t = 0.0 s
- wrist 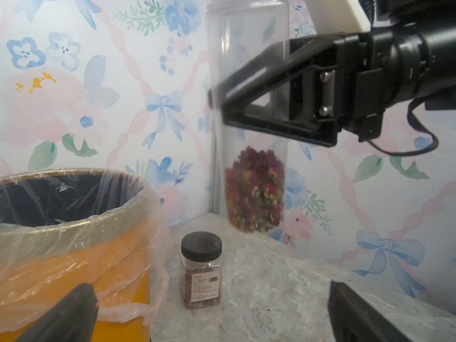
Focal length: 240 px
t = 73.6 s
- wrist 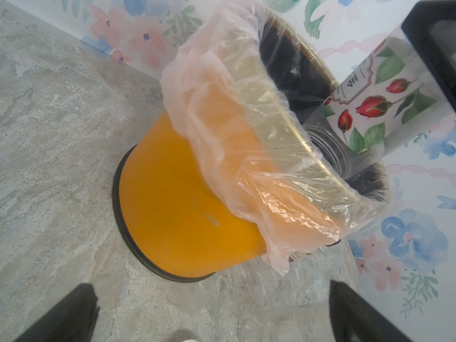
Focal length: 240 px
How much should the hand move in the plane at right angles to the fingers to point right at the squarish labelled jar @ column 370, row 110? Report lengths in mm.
104 mm right; 40 mm up.
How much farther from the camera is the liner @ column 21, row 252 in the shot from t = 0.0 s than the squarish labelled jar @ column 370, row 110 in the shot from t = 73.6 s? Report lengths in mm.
46 mm.
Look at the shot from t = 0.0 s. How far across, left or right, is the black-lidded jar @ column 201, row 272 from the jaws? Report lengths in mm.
23 mm left.
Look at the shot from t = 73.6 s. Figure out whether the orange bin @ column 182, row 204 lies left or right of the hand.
Left.
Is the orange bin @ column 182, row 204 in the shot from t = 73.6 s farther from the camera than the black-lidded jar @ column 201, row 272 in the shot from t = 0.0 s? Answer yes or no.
No.
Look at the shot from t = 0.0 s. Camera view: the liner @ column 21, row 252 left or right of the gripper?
Left.
